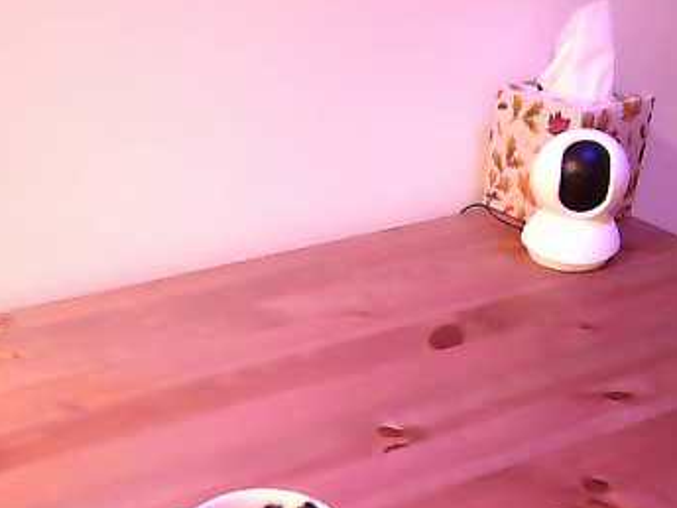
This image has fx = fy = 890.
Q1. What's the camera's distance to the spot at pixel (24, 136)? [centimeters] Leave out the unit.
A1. 69.8

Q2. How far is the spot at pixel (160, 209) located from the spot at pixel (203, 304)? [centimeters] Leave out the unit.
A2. 9.7

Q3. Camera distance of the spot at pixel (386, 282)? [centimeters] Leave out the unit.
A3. 79.3

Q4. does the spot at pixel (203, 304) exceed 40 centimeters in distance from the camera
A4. yes

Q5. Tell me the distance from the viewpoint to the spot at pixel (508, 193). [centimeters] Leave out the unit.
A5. 91.8

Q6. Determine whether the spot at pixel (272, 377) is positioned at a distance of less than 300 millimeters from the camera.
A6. no

